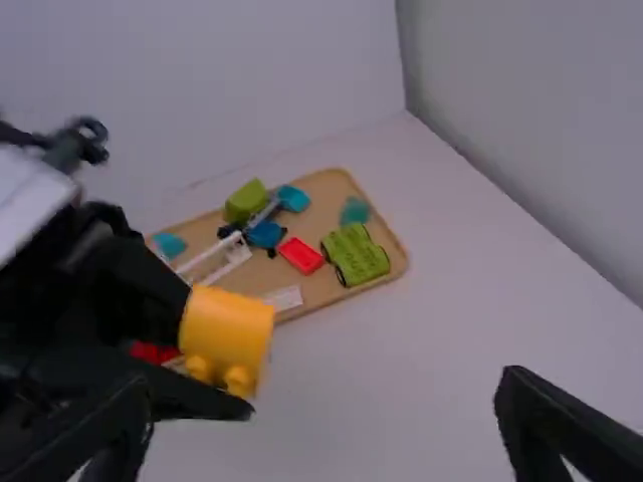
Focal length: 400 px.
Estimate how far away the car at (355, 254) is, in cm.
47.7
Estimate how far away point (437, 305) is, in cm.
43.0
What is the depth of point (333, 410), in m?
0.371
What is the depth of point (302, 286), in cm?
48.9
